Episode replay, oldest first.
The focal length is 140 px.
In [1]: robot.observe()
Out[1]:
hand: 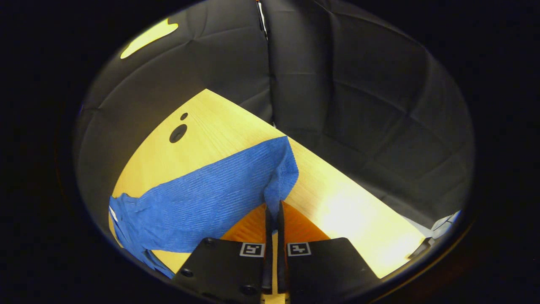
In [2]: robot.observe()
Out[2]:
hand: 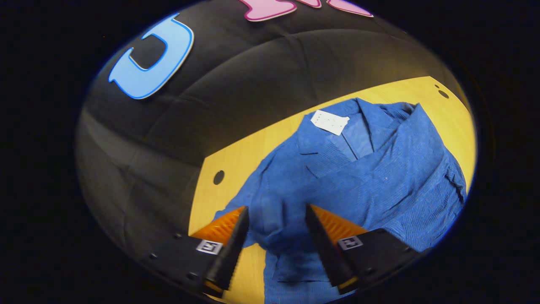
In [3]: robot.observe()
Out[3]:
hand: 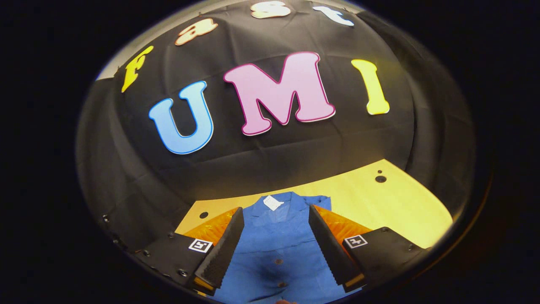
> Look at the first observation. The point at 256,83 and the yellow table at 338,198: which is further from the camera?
point at 256,83
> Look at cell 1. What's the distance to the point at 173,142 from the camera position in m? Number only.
0.241
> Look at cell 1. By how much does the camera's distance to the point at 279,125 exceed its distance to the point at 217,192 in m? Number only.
0.592
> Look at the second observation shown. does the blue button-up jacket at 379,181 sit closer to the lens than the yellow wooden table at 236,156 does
yes
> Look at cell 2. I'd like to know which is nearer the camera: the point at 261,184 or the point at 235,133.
point at 261,184
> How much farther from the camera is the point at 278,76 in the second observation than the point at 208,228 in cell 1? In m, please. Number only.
0.139
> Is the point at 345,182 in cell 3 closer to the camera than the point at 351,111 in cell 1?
no
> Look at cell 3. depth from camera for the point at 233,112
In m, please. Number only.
0.472
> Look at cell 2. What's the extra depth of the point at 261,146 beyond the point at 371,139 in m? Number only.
0.175
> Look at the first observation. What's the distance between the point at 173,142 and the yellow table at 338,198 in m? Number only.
0.325
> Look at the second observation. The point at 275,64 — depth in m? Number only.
0.250
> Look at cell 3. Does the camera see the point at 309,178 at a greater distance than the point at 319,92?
yes
